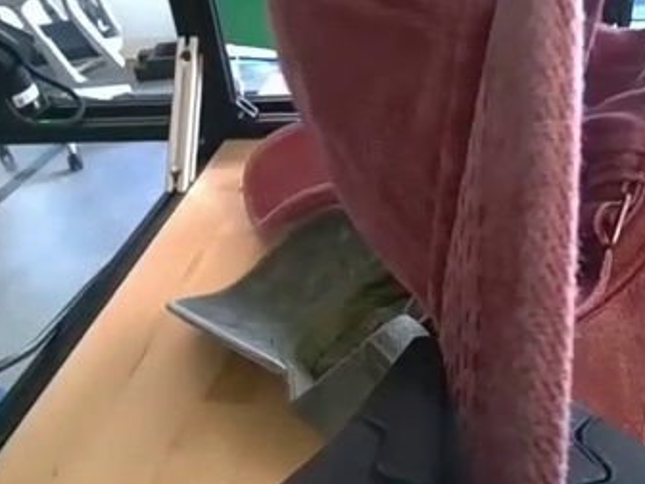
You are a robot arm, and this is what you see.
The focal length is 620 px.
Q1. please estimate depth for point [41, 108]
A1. Approx. 73 cm

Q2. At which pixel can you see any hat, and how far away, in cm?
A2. [507, 350], 7 cm

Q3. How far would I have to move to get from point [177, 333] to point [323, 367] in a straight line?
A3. Approx. 11 cm

